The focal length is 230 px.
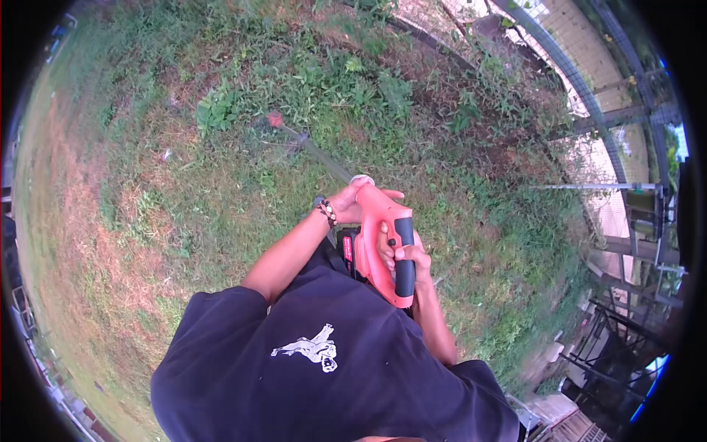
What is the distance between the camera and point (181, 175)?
3.715 ft

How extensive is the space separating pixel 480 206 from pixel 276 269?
1.41 metres

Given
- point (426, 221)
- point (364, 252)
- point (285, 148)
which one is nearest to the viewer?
point (364, 252)

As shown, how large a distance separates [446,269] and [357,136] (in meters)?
1.01

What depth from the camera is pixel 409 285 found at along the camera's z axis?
0.35 m

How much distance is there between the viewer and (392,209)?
36.9 centimetres

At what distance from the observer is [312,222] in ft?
1.46

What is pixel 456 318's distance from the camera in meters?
1.41

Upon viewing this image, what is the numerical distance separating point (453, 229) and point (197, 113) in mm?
1786

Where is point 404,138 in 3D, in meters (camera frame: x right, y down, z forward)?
(0.353, -0.466, 1.305)

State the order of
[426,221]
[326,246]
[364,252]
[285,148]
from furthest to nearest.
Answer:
[426,221] → [285,148] → [326,246] → [364,252]

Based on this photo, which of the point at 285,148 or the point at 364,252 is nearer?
the point at 364,252

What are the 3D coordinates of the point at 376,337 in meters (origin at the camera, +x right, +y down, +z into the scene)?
(0.036, 0.153, 0.251)

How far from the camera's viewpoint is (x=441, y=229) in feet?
4.40

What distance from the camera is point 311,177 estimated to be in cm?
126.6

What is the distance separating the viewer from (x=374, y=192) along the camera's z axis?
0.40 metres

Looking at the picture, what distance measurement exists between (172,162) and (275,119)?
790mm

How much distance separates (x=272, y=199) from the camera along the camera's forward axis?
124.3 centimetres

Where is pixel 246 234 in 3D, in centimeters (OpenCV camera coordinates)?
(-60.0, 12.4, 124.9)

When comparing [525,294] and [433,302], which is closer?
[433,302]

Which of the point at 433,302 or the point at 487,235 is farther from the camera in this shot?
the point at 487,235

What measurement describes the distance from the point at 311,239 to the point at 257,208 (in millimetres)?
948

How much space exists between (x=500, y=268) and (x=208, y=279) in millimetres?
2029
